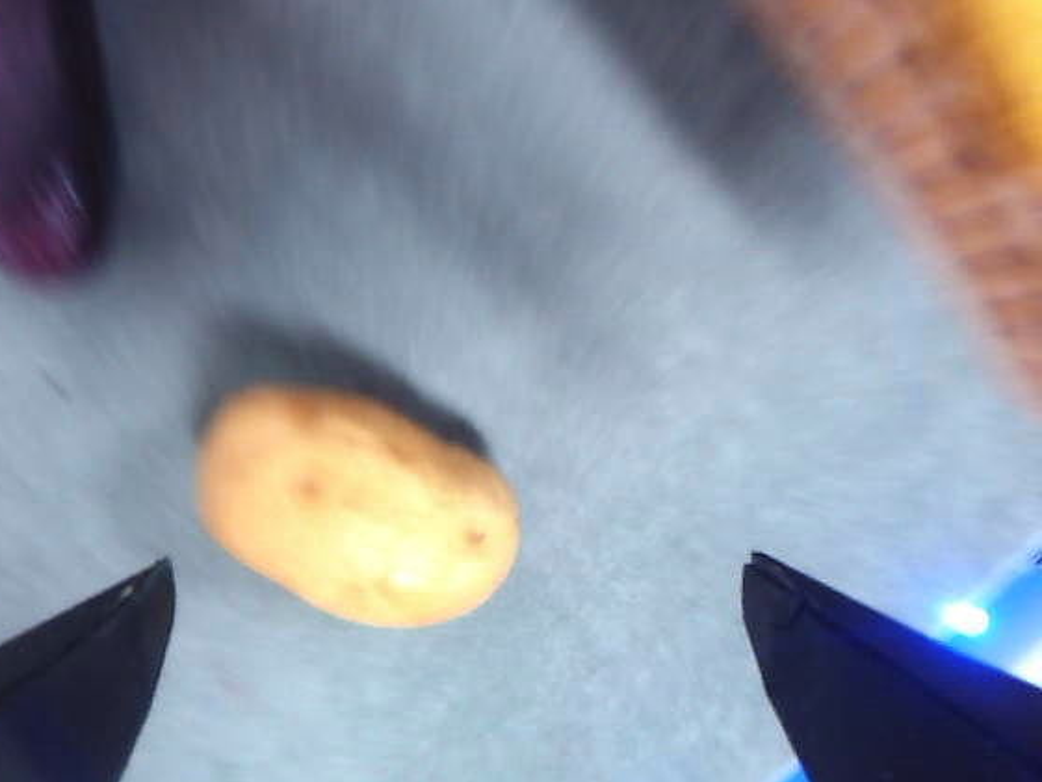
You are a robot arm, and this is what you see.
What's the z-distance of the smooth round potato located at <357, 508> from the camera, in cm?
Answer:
22.0 centimeters
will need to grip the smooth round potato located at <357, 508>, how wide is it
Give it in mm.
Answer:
57 millimeters
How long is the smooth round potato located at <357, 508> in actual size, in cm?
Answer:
9.3 centimeters
